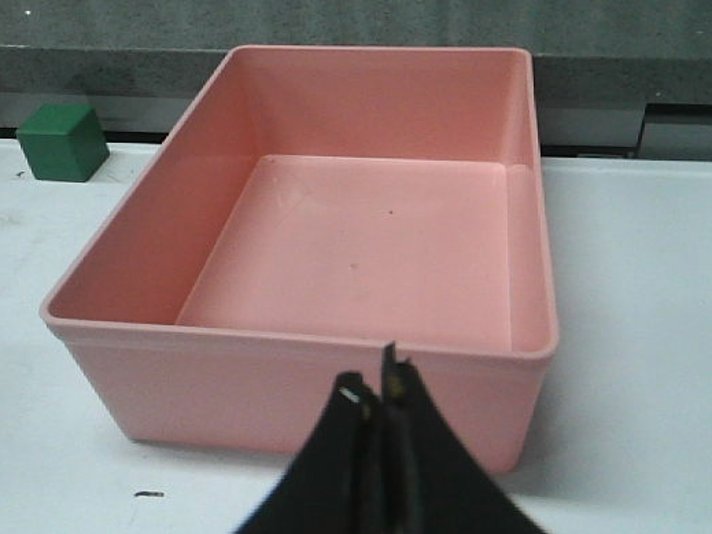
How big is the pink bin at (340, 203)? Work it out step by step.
Physical span ≈ 23.6 cm
Edge pixels: (103, 225), (549, 264)
Span in the image = √((549 − 103)² + (264 − 225)²) = 448 px
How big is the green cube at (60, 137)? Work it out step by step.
Physical span ≈ 7.5 cm
Edge pixels: (47, 105), (80, 182)
Span in the image = √((80 − 47)² + (182 − 105)²) = 84 px
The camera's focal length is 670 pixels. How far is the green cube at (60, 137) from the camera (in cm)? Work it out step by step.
Depth = focal length × physical span ÷ span in the image = 670 × 7.5 ÷ 84 = 59.8 cm
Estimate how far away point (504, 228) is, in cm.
51.1
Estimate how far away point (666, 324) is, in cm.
43.1
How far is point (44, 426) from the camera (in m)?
0.393
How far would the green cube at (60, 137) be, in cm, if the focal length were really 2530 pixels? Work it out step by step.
Depth = focal length × physical span ÷ span in the image = 2530 × 7.5 ÷ 84 = 225.9 cm
